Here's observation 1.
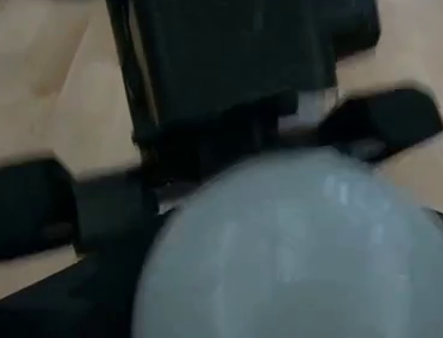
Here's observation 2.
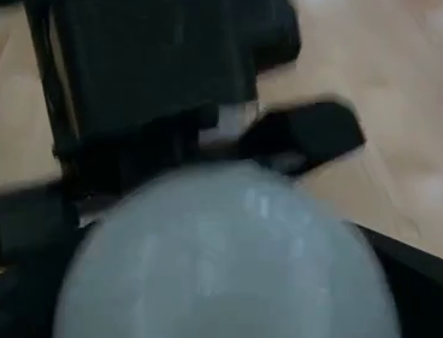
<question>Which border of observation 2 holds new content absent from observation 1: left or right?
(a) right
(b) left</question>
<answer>(a)</answer>
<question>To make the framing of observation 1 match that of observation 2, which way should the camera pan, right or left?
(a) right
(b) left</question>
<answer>(a)</answer>
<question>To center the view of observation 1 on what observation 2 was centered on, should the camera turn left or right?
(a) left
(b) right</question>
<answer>(b)</answer>
